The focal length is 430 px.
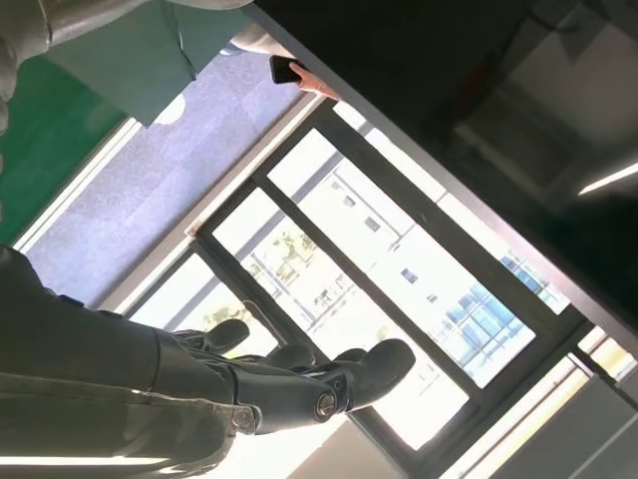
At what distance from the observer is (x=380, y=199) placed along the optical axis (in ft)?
9.997

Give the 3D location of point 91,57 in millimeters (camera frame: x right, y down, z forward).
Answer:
(-303, -242, 555)

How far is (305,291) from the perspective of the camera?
310.0 cm

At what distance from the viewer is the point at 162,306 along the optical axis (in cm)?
324.3

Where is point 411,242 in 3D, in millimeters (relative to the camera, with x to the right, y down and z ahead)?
(634, 25, 3014)

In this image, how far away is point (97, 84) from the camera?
0.595 m

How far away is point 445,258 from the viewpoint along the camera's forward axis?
2985mm

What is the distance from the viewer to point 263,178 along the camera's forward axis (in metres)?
3.151

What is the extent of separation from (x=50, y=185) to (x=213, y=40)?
40.7cm

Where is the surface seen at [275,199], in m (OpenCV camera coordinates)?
(-0.320, -0.294, 3.128)

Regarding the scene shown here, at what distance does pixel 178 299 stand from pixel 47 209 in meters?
2.524

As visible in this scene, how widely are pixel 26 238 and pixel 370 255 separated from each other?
2.397 metres

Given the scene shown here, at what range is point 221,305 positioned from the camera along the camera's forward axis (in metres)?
3.195

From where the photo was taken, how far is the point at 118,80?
0.618 metres

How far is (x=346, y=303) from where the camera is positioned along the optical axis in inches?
120.69
